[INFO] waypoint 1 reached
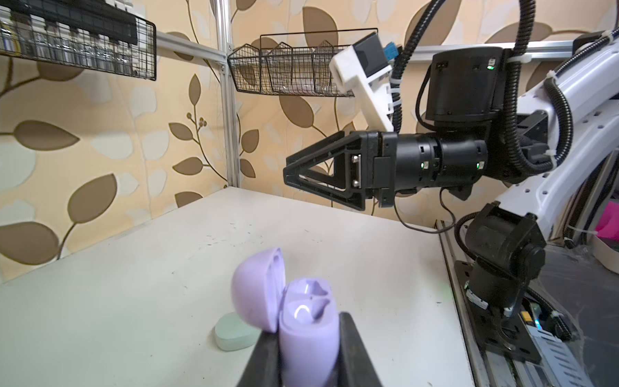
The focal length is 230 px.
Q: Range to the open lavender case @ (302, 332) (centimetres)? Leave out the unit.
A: 7.0
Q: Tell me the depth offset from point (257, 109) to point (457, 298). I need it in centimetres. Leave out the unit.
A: -42.6
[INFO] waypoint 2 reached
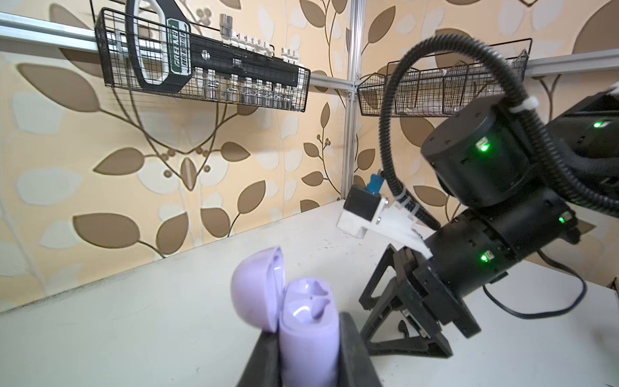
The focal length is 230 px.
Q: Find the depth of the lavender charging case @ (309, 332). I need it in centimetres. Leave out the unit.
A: 7.0
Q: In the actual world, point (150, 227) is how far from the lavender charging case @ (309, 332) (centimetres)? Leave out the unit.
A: 59.3
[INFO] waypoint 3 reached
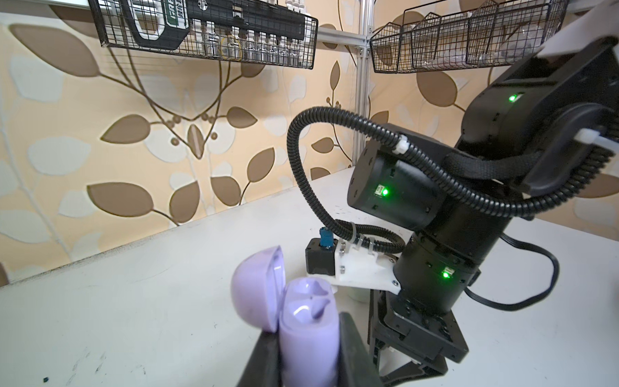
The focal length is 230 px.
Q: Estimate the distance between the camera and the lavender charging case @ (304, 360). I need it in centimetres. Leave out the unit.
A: 7.0
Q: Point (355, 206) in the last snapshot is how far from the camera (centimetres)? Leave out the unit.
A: 17.8
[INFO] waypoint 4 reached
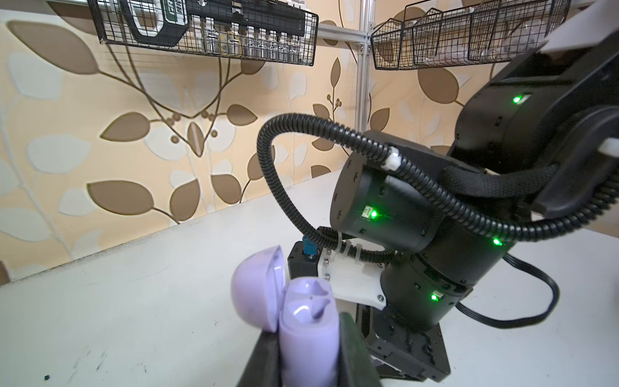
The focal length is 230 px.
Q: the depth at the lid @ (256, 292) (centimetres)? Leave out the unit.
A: 7.6
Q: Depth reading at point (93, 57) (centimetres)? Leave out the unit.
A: 40.9
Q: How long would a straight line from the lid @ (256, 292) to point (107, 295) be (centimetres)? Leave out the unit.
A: 43.0
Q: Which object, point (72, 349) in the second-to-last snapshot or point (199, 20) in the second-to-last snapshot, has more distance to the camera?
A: point (199, 20) in the second-to-last snapshot
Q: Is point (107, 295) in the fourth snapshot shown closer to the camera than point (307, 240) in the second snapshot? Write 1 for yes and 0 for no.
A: 1
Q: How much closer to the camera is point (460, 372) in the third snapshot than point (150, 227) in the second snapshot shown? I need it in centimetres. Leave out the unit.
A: 28.3
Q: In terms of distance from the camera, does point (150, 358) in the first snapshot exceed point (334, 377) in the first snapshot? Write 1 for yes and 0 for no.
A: 1
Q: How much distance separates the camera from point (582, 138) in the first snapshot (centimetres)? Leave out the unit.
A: 31.4
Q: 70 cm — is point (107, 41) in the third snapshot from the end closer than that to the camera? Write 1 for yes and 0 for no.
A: 1
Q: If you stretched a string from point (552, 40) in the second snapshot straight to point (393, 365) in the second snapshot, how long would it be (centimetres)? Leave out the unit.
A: 70.1
